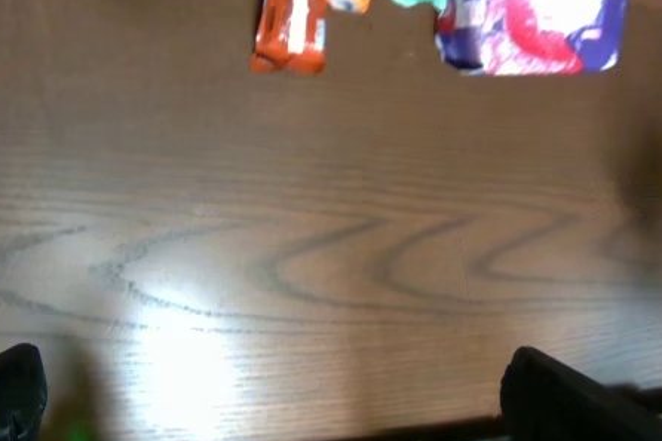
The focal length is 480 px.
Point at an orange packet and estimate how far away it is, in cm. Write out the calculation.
Location: (291, 28)
Endpoints: (263, 3), (326, 4)
Span in pixels = √((326 − 263)² + (4 − 3)²) = 63 px
Real span ≈ 4.0 cm
Distance = focal length × real span / span in pixels = 480 × 4.0 / 63 = 30.5 cm
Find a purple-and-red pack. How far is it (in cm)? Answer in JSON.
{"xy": [532, 17], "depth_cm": 31.3}
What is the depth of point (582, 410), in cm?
7.1
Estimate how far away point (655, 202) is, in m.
0.457
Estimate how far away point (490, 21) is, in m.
0.311
